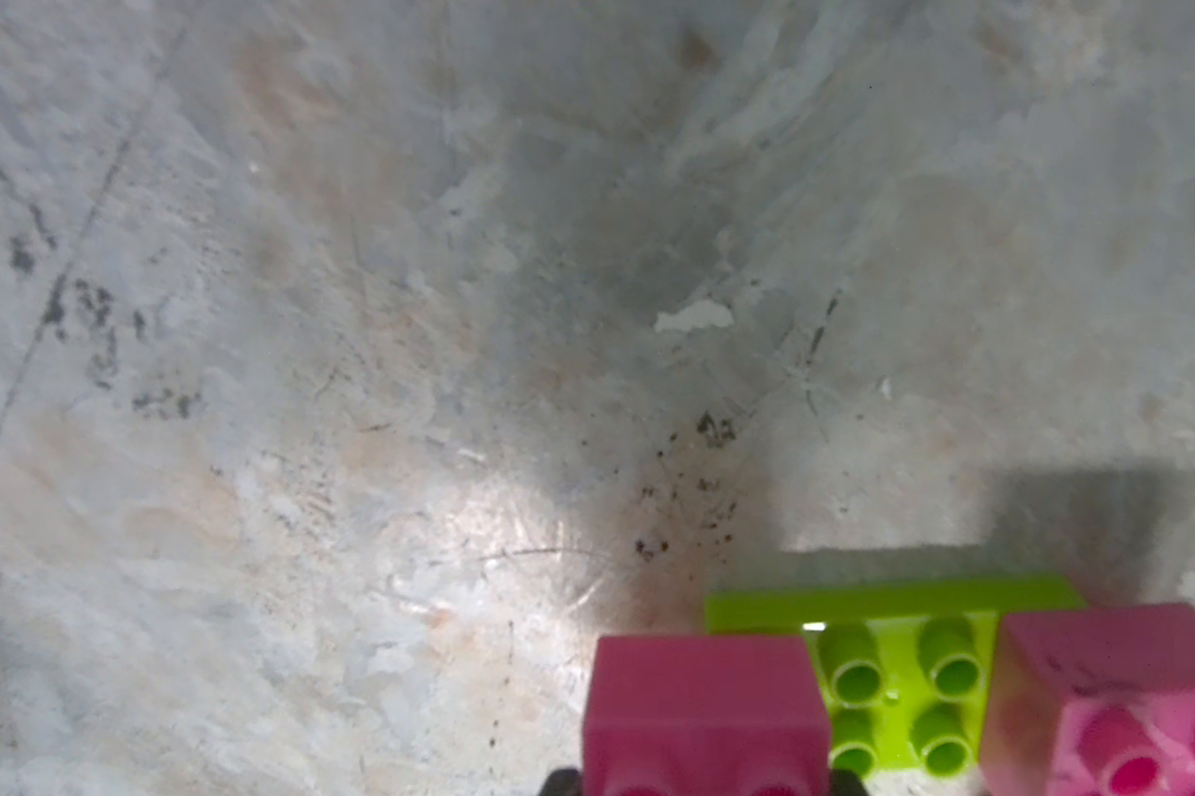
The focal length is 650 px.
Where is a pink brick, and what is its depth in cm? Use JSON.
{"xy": [707, 732], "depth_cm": 9.0}
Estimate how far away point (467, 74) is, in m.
0.090
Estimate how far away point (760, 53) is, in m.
0.091
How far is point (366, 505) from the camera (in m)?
0.112
